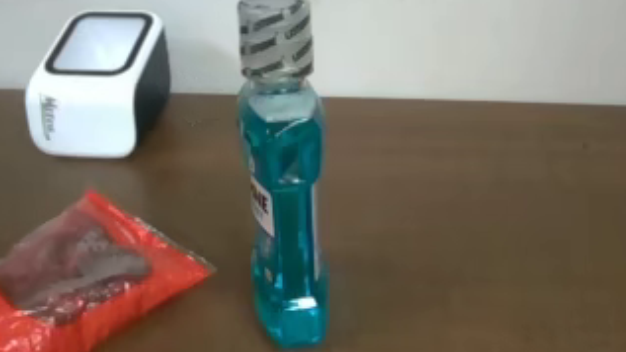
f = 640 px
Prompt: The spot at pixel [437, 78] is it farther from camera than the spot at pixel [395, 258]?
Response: yep

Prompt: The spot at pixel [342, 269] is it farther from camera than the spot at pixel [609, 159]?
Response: nope

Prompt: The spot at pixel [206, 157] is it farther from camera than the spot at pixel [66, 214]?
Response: yep

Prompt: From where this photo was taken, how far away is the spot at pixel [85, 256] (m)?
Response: 0.37 metres

